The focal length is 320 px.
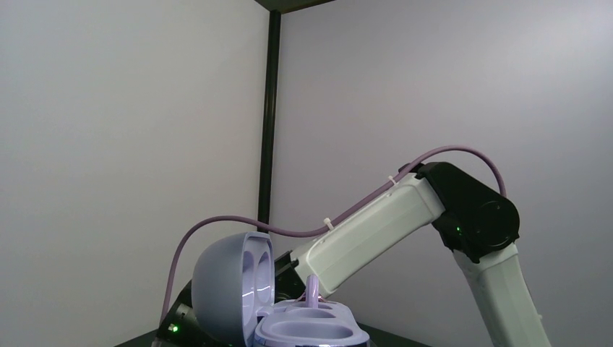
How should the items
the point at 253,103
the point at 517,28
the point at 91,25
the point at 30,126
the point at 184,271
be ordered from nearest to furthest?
the point at 30,126, the point at 91,25, the point at 517,28, the point at 184,271, the point at 253,103

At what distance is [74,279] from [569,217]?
101.8cm

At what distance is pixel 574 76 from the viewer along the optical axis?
0.64 m

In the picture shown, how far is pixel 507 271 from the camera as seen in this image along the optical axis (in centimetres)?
36.0

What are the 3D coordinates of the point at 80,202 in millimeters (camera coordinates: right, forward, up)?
(-456, 621, -53)

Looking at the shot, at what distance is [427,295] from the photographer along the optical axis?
800 millimetres

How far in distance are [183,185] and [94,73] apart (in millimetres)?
322

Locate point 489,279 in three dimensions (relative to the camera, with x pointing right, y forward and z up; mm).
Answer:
(209, 360, -119)

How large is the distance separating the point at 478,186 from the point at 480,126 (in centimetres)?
47.2

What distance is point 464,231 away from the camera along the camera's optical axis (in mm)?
342

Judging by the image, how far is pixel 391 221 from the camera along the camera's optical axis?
35.2 cm

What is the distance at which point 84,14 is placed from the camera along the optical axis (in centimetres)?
59.8

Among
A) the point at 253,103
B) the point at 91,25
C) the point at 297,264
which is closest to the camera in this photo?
the point at 297,264

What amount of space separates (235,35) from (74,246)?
683 mm

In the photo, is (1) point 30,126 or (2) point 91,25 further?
(2) point 91,25

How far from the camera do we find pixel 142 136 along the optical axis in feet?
2.36

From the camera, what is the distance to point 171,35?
756 mm

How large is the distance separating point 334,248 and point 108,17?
0.66 metres

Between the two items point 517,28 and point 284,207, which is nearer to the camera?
point 517,28

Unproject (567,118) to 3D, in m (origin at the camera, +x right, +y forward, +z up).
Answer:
(0.539, 0.650, 0.119)

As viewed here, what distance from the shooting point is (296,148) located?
1.03m

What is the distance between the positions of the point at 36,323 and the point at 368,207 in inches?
25.65

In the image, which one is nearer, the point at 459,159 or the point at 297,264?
the point at 297,264
